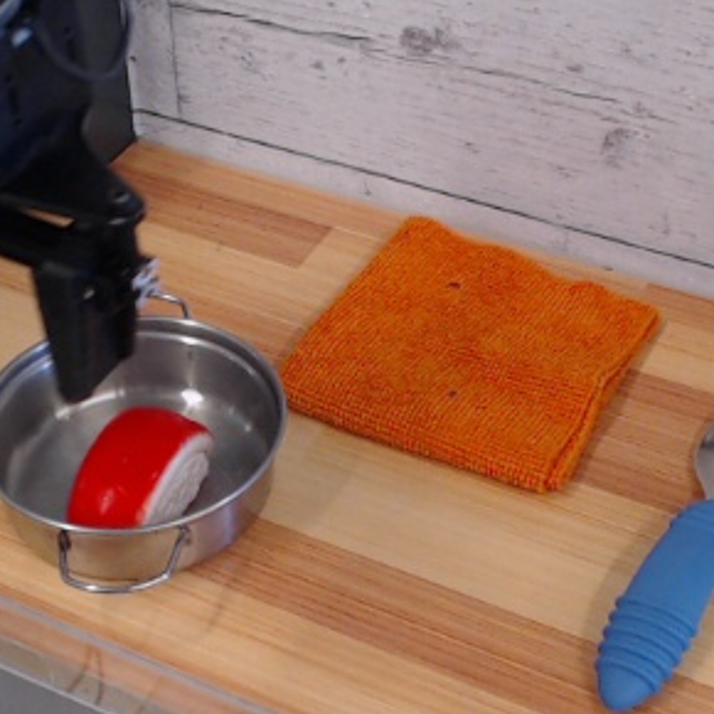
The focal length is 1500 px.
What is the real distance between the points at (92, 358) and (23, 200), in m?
0.047
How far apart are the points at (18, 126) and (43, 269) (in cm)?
3.5
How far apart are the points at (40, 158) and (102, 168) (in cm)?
1.7
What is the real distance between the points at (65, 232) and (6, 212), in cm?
2.7
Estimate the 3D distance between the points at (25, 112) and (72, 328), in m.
0.054
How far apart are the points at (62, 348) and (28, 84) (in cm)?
6.7
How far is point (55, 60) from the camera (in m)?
0.372
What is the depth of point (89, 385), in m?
0.401
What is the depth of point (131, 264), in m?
0.373
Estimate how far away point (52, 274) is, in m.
0.371
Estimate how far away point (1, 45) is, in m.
0.352
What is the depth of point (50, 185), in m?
0.368
